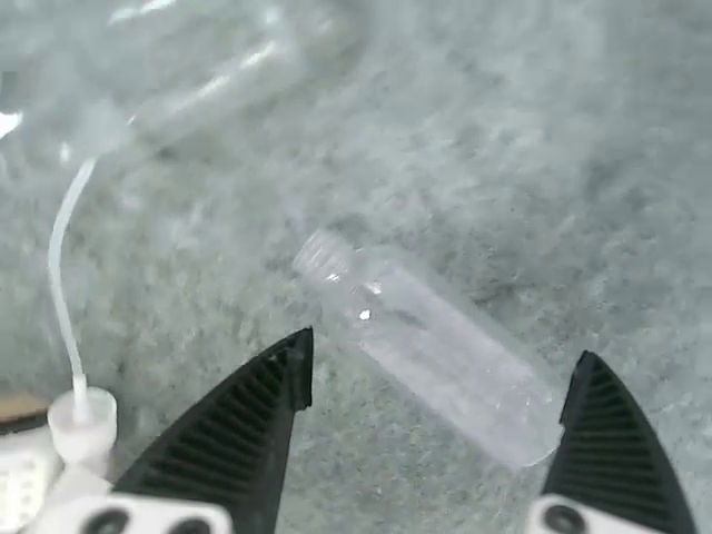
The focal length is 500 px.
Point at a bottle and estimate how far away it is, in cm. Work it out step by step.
Location: (436, 345)
Endpoints: (400, 384), (463, 302)
Size in the image = sqrt((463 - 400)**2 + (384 - 302)**2) = 103 px
Physical size ~ 4.4 cm
Depth = focal length * physical size / size in the image = 500 * 4.4 / 103 = 21.4 cm
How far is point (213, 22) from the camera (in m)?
0.17
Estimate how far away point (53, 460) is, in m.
0.20
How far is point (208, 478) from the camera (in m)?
0.09
